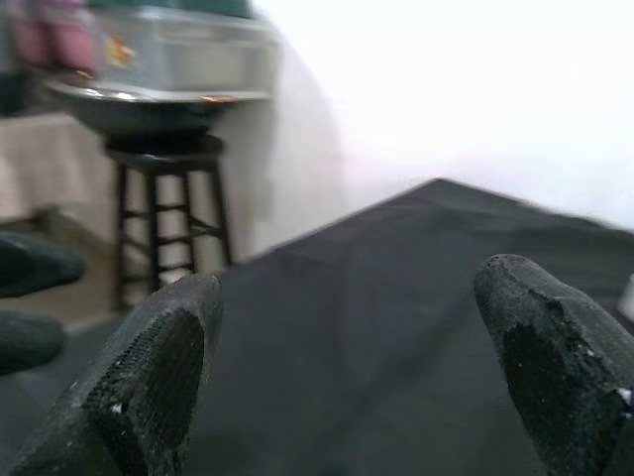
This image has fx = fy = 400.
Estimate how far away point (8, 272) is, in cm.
15.8
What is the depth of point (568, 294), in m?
0.074
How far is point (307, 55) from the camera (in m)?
0.896
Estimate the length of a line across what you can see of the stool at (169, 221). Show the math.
Actual size ~ 29.3 cm
Opposite edges: (116, 224), (226, 218)
Apparent size = sqrt((226 - 116)**2 + (224 - 218)**2) = 110 px
